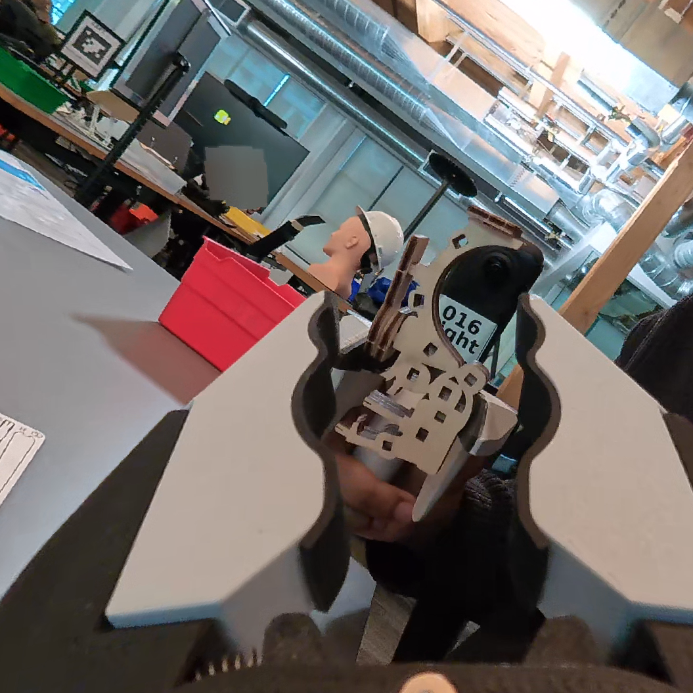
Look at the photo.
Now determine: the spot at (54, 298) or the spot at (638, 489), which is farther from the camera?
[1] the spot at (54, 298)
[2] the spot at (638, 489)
1

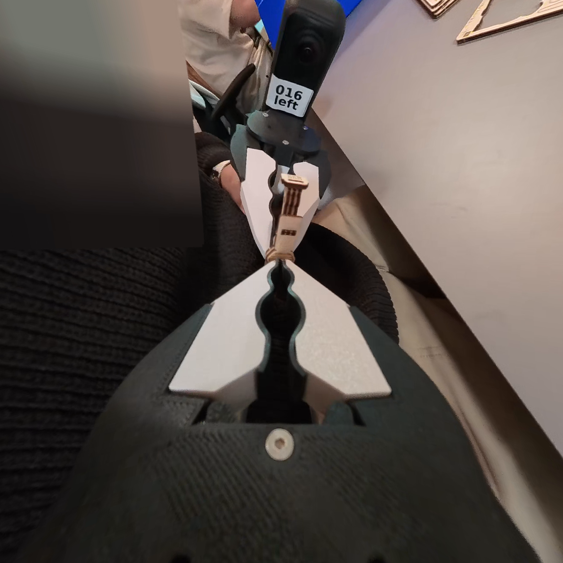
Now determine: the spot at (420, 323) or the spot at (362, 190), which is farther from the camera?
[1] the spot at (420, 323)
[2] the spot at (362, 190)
2

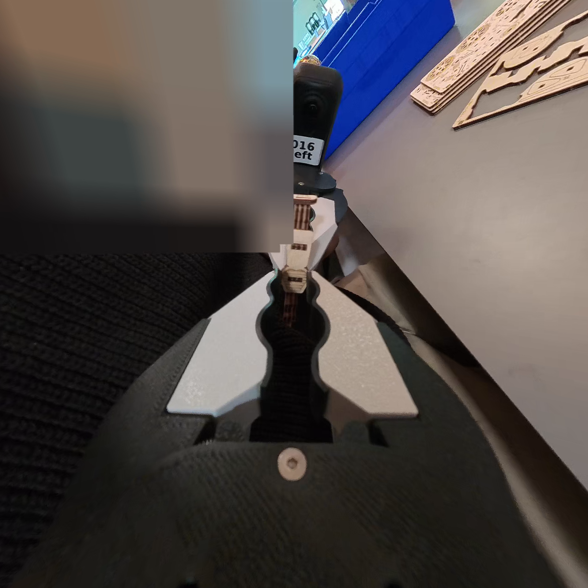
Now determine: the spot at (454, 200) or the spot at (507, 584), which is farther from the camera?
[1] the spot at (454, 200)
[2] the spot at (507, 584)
1

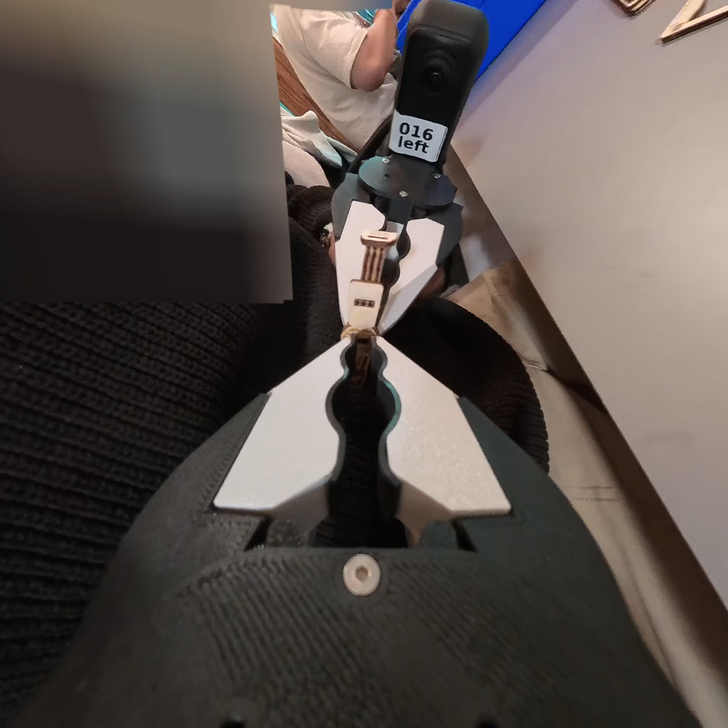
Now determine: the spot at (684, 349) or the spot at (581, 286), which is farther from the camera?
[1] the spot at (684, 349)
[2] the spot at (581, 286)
2

